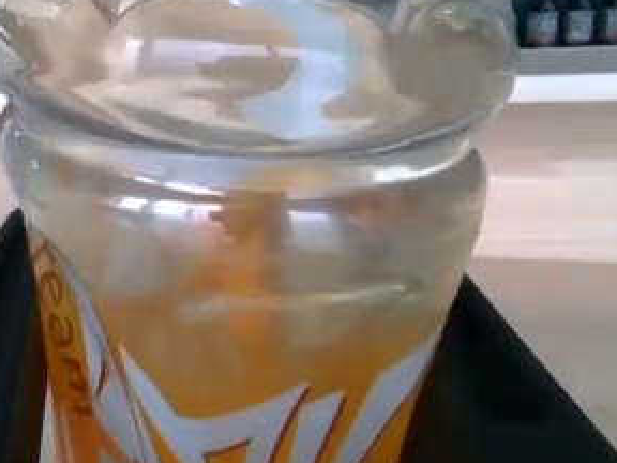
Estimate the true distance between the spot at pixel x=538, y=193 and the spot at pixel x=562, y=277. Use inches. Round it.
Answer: 3 inches.
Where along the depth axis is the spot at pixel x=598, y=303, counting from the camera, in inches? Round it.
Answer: 23 inches.
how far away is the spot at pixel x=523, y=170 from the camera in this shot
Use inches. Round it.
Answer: 24 inches.
